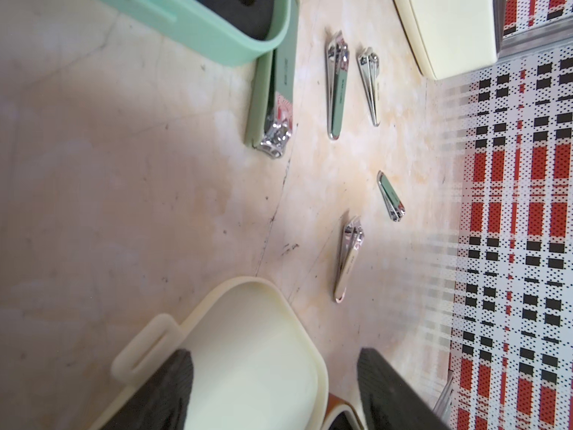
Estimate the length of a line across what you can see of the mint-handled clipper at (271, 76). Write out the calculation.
Physical size ≈ 1.8 cm
Edges: (255, 74), (293, 80)
Size in pixels = √((293 − 255)² + (80 − 74)²) = 38 px
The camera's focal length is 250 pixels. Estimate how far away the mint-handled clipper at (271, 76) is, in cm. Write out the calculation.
Depth = focal length × physical size ÷ size in pixels = 250 × 1.8 ÷ 38 = 11.8 cm
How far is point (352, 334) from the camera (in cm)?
20.3
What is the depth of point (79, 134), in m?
0.07
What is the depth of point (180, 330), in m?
0.10
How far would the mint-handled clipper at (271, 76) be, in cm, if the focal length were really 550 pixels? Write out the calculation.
Depth = focal length × physical size ÷ size in pixels = 550 × 1.8 ÷ 38 = 26.1 cm
